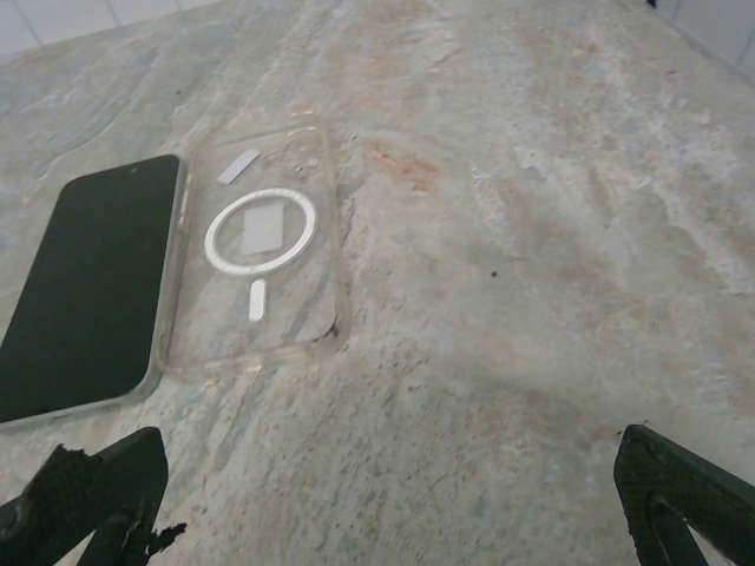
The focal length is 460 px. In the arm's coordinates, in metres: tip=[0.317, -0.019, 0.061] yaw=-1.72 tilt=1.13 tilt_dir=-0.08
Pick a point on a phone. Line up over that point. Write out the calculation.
Phone: at (98, 295)
Spot straight below the gripper: (419, 512)
Gap right in the picture ≈ -0.136 m
Gap up in the picture ≈ 0.089 m
Picture right, in the arm's axes = (cos(yaw), sin(yaw)) = (cos(-1.72), sin(-1.72)) = (-0.149, -0.989)
Picture up, in the arm's axes = (-sin(yaw), cos(yaw)) = (0.989, -0.149)
Move = gap right · picture right + gap up · picture up = -0.136 · (-0.149, -0.989) + 0.089 · (0.989, -0.149) = (0.108, 0.121) m
Goal = tip + move = (0.317, -0.019) + (0.108, 0.121) = (0.425, 0.102) m
Distance to move = √(0.108² + 0.121²) = 0.162 m
Already lined up (within 0.02 m)? 0.162 ≥ 0.02, so no
